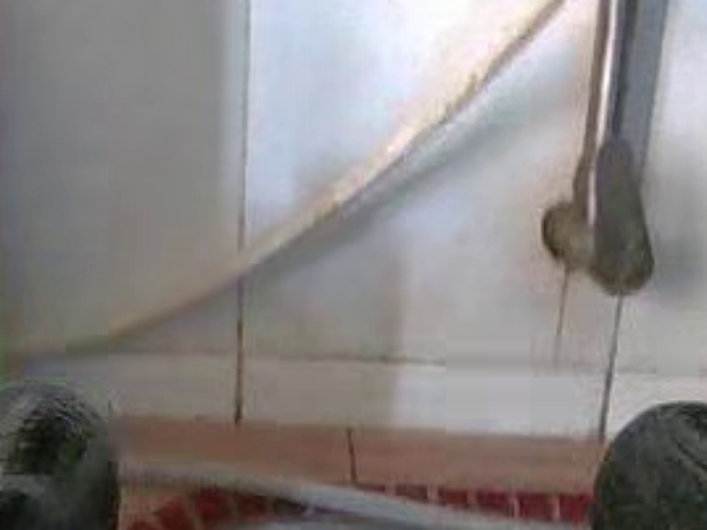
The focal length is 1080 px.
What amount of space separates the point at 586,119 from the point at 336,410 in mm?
186

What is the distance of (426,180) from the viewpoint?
1.695ft

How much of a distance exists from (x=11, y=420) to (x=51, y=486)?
1.3cm

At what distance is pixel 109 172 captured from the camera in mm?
504

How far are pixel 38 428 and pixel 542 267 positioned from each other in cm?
45.8

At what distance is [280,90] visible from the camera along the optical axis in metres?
0.502

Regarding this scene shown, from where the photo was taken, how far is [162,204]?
20.07 inches

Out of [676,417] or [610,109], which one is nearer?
[676,417]

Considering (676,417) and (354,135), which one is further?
(354,135)

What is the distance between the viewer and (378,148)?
0.511 m

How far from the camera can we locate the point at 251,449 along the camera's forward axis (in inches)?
20.19

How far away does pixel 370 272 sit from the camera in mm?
526

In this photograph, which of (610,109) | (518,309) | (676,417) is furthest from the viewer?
(518,309)

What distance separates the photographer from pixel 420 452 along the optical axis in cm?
52.4

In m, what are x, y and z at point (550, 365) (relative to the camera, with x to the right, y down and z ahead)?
(0.099, 0.052, 0.545)

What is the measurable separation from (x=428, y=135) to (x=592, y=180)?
0.239 ft

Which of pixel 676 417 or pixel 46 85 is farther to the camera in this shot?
pixel 46 85

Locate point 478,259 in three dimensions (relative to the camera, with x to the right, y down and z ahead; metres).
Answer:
(0.061, -0.002, 0.528)

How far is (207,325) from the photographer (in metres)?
0.526

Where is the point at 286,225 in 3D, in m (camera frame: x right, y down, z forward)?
(-0.033, -0.018, 0.512)

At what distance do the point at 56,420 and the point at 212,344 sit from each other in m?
0.440

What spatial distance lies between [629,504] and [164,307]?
432 millimetres

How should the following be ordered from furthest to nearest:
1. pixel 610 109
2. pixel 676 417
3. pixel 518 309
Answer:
pixel 518 309 > pixel 610 109 > pixel 676 417
